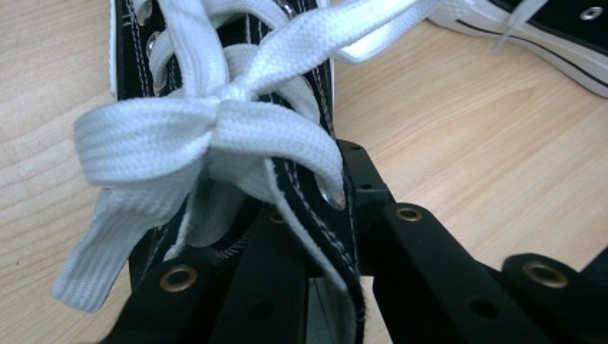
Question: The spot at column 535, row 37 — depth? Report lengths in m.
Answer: 0.208 m from the camera.

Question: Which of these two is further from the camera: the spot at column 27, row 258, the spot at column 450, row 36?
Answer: The spot at column 450, row 36, it's more distant.

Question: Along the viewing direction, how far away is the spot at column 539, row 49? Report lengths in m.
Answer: 0.225 m.

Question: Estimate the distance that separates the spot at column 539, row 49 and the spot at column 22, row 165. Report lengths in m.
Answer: The distance is about 0.331 m.

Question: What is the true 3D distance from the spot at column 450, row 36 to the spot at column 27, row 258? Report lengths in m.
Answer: That's roughly 0.282 m.

